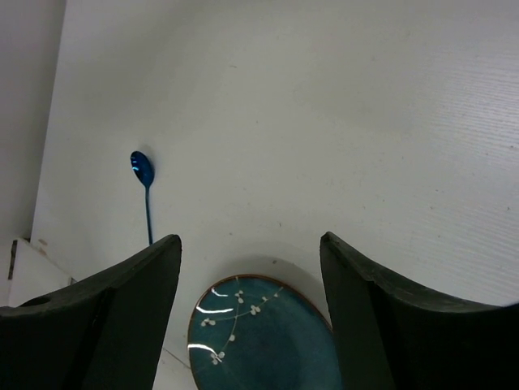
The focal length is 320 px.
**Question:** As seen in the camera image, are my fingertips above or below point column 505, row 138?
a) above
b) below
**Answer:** b) below

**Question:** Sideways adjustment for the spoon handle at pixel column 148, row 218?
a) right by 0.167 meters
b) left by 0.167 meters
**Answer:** b) left by 0.167 meters

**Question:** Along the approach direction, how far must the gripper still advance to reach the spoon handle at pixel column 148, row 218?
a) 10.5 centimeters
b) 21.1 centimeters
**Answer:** b) 21.1 centimeters

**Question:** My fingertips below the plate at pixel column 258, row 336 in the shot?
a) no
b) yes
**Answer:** a) no

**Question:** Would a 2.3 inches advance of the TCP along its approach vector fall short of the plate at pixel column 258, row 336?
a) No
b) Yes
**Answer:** a) No

